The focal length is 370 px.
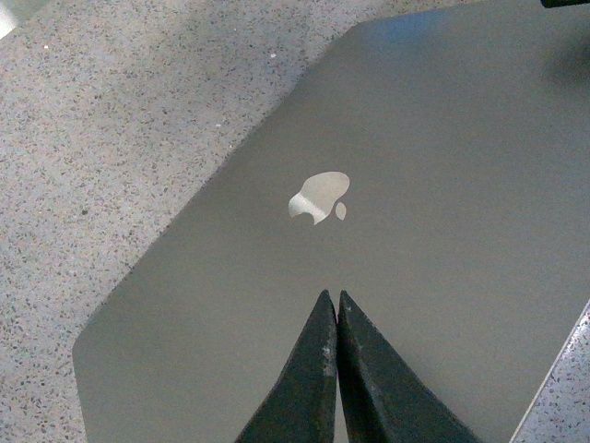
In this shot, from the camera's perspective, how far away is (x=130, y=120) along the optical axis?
28.1cm

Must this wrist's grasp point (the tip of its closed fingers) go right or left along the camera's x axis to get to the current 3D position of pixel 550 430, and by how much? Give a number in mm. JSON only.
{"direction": "right", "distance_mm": 110}

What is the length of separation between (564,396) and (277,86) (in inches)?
10.29

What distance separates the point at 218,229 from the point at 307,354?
189mm

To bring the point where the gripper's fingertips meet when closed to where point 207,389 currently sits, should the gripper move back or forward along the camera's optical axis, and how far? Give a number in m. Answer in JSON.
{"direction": "forward", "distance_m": 0.117}

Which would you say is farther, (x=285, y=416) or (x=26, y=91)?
(x=26, y=91)

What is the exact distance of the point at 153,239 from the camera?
0.837ft

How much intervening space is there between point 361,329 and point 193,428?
18.0 centimetres

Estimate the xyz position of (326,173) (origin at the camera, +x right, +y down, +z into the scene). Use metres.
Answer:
(0.022, -0.037, 0.256)

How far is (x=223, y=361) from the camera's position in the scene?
0.222 m

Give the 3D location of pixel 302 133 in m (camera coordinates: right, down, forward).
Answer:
(0.006, -0.069, 0.270)

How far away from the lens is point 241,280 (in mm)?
239

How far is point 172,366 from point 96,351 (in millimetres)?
52

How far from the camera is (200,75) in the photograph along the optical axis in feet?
0.953

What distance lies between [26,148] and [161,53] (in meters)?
0.127

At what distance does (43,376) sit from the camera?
0.233 m

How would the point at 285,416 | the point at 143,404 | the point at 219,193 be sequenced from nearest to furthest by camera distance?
the point at 285,416
the point at 143,404
the point at 219,193

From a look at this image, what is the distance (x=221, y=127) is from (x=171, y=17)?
115mm

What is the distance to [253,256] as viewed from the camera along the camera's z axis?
0.243 m

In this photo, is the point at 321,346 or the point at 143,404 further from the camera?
the point at 143,404

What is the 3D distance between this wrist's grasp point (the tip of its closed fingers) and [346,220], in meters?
0.141

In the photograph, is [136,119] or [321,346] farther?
[136,119]

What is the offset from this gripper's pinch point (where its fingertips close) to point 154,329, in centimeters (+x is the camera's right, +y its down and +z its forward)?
(-9.8, 4.4, 13.2)

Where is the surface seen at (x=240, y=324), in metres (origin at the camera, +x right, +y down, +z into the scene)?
(-0.034, 0.060, 0.228)

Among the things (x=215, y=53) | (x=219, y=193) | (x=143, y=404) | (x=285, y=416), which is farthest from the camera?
(x=215, y=53)

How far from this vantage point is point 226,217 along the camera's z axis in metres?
0.254

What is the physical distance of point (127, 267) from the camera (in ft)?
0.822
